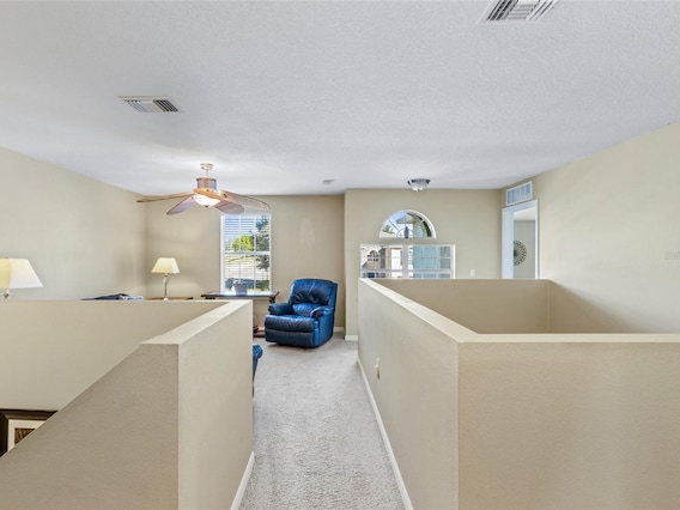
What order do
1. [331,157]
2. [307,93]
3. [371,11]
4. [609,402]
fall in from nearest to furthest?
[609,402] < [371,11] < [307,93] < [331,157]

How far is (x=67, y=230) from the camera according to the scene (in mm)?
4258

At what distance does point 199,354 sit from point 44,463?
626 millimetres

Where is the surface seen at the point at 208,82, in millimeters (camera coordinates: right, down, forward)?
(-811, -1066, 2065)

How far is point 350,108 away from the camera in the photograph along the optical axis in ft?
8.20

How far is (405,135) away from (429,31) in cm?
147

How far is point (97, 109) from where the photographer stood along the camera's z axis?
7.90ft

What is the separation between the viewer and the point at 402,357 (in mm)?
2041

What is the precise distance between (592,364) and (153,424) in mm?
1528

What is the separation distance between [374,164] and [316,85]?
207 cm

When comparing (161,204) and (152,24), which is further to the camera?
(161,204)

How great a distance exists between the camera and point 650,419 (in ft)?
4.08

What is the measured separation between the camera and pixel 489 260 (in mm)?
5899

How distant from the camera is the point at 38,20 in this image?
1.48 metres

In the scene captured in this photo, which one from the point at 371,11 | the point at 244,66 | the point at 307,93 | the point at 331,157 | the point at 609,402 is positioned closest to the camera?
the point at 609,402

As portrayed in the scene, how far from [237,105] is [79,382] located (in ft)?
7.25

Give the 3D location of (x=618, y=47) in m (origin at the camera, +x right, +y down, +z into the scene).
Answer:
(1.44, -1.08, 1.84)

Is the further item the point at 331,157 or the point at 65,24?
the point at 331,157

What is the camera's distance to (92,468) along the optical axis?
1168 millimetres

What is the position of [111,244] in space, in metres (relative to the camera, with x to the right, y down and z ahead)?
(-3.60, -0.16, 5.21)

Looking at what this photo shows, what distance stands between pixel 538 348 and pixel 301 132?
2475 mm

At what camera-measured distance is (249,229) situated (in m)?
6.42

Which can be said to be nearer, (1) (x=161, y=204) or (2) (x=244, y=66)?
(2) (x=244, y=66)
